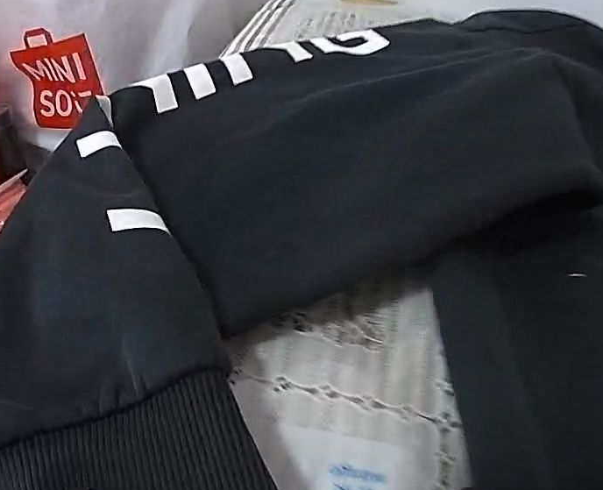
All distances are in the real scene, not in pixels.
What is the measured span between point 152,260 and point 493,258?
121 mm

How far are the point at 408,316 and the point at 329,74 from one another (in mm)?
169

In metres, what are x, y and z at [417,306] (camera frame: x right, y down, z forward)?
(0.041, 0.021, 0.186)

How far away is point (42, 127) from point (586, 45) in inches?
19.02

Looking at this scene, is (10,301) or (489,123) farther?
(489,123)

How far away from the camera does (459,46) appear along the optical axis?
0.334 meters

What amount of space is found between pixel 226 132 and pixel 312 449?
0.165 metres

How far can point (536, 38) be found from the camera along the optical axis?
0.396 m

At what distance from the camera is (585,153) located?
0.212m

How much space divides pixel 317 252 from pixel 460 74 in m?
0.153

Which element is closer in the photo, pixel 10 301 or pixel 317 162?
pixel 10 301

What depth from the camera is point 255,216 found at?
20.5cm

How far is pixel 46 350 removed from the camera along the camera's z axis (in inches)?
5.79

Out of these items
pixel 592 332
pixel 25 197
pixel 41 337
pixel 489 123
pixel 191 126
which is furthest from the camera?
pixel 191 126

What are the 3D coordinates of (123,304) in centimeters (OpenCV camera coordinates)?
(-5.3, 1.7, 15.4)

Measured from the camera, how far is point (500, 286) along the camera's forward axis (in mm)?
181

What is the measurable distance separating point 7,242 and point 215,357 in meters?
0.098

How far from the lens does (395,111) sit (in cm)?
25.2

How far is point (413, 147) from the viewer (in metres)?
0.223

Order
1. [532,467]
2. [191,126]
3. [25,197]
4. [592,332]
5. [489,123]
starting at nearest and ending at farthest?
[532,467] < [592,332] < [25,197] < [489,123] < [191,126]

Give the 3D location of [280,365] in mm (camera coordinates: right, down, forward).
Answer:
(-7, 37, 162)

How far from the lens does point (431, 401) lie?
0.515 ft
